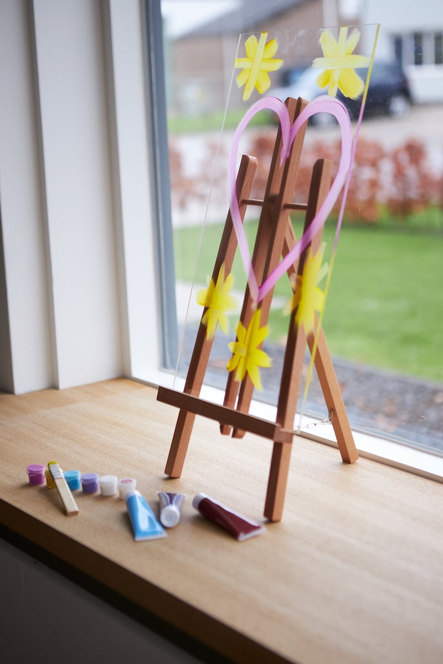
Query: Compute the depth of the easel leg seen at (202, 332) in camera coordinates. [millimetres] A rough figure will do.
Result: about 1103 mm
Query: Set the gripper width for the blue paint tube seen at (142, 518): how wide is it? [millimetres] A rough figure will do.
Result: about 23 mm
Query: In the real world, how long is the easel leg seen at (202, 332)? [millimetres] A rough figure will do.
Result: about 329 mm
Query: Depth to the blue paint tube seen at (142, 518), please. [millimetres] A rough figure will do.
Result: about 1028 mm
Query: Give me the longest visible dimension of the wooden easel. [millimetres] A rough figure will do.
Result: about 400 mm
Query: Straight-line distance, the paint tube seen at (227, 518) to the easel leg seen at (202, 332)? [millimetres] A rough figure will do.
Result: about 190 mm
